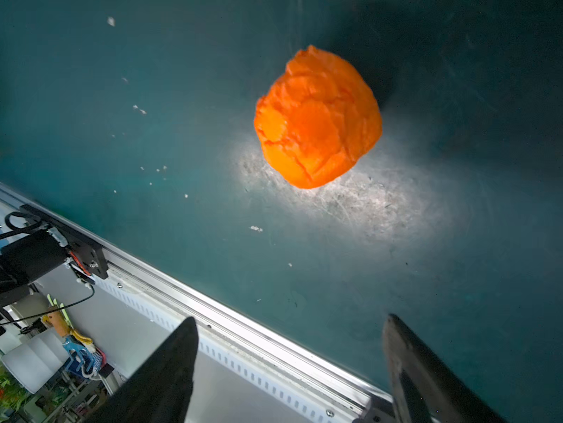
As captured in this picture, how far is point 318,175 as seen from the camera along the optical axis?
10.8 cm

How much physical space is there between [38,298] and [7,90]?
61.0cm

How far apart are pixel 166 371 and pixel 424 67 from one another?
162mm

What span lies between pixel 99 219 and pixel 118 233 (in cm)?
3.7

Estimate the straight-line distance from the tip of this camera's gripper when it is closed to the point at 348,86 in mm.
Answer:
101

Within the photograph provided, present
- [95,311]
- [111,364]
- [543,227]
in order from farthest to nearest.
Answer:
[111,364], [95,311], [543,227]

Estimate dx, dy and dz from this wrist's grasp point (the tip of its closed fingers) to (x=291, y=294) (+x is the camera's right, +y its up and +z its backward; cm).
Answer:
(0.8, -2.8, -13.6)

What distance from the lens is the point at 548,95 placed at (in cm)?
10.2

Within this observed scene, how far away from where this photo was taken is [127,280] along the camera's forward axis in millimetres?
386

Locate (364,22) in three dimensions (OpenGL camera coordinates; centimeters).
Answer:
(4.3, 9.1, -11.7)

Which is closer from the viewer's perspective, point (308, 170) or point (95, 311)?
point (308, 170)

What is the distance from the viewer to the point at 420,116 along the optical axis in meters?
0.126

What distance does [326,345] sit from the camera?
0.246 metres

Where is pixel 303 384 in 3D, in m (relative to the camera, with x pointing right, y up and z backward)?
(0.027, -0.193, -0.295)

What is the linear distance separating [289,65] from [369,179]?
0.274 ft

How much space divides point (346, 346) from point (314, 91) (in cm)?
22.1

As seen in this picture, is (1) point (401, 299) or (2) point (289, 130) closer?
(2) point (289, 130)

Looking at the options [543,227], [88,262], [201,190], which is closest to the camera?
[543,227]

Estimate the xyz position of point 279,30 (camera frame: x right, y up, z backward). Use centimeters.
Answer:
(-0.1, 10.0, -13.5)

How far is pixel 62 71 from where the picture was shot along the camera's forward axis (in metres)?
0.233

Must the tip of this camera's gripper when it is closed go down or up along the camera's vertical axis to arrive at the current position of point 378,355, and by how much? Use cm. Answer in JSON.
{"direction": "down", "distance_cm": 7.5}

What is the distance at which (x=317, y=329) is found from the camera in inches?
9.45

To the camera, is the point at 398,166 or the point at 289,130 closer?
the point at 289,130

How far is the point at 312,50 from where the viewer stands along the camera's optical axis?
10.3cm

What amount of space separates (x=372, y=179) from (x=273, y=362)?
0.833 feet

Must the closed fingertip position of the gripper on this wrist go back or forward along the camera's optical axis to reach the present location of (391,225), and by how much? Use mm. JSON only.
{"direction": "forward", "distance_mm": 62}

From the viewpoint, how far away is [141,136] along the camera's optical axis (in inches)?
8.85
